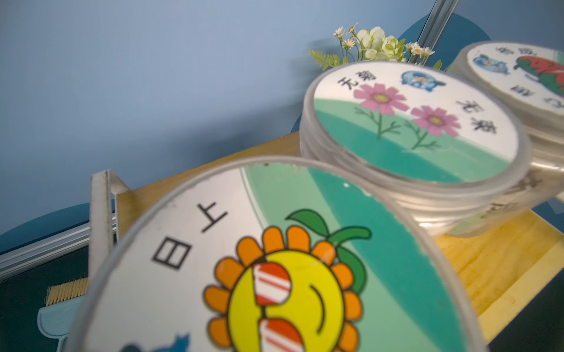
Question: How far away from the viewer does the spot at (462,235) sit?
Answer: Around 14.2 centimeters

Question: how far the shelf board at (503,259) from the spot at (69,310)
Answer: Around 65.4 centimeters

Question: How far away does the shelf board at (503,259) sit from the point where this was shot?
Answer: Around 13.8 centimeters

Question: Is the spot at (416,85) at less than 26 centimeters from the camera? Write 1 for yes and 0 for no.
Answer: 1

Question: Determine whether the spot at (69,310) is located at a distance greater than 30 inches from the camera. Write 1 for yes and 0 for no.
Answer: 0

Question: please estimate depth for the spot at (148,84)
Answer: Around 30.6 centimeters

